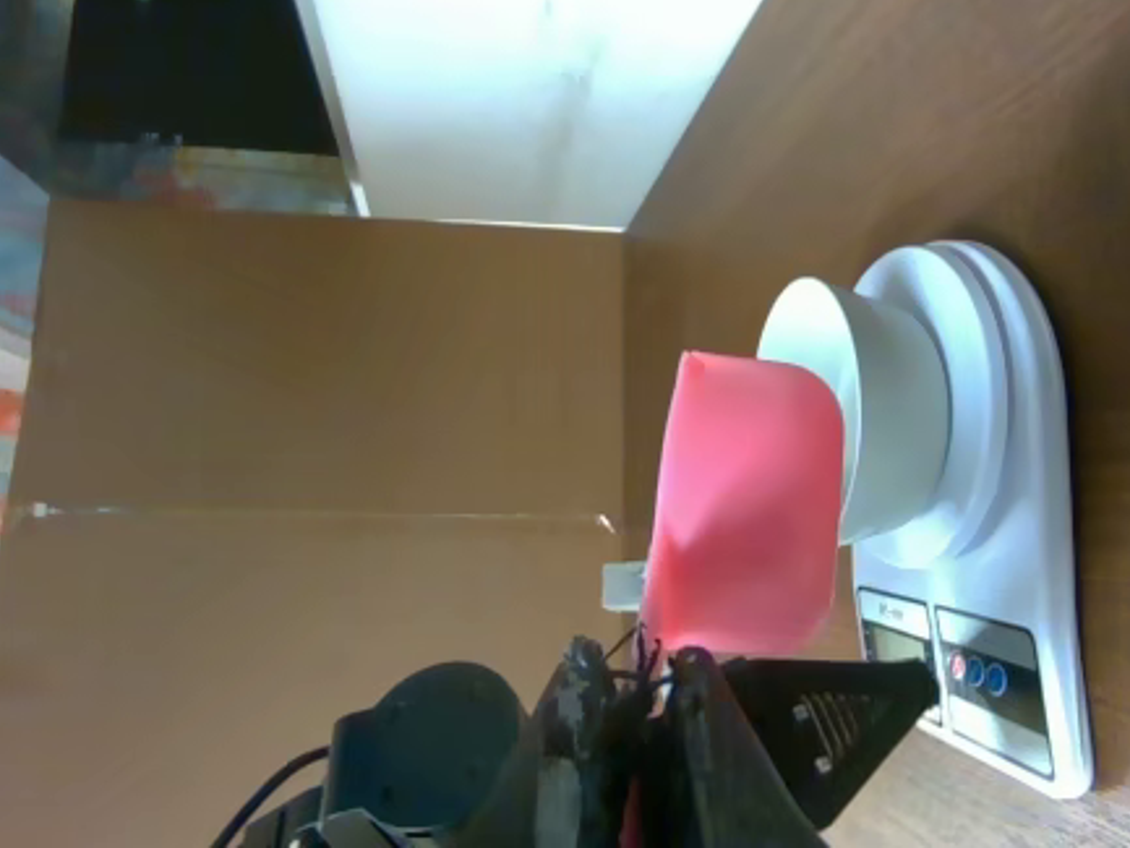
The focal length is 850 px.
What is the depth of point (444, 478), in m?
1.13
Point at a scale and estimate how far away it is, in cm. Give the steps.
Pixel: (961, 575)
Opposite edges: (941, 243), (980, 758)
Size in the image = sqrt((980 - 941)**2 + (758 - 243)**2) = 516 px
True size ~ 21.5 cm
Distance from the camera = focal length * true size / size in the image = 850 * 21.5 / 516 = 35.4 cm
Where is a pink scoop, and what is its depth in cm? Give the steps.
Pixel: (742, 564)
Opposite edges: (659, 497), (837, 521)
Size in the image = sqrt((837 - 659)**2 + (521 - 497)**2) = 180 px
True size ~ 2.4 cm
Distance from the camera = focal length * true size / size in the image = 850 * 2.4 / 180 = 11.3 cm
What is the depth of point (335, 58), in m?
0.80
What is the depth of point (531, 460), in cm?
115.7
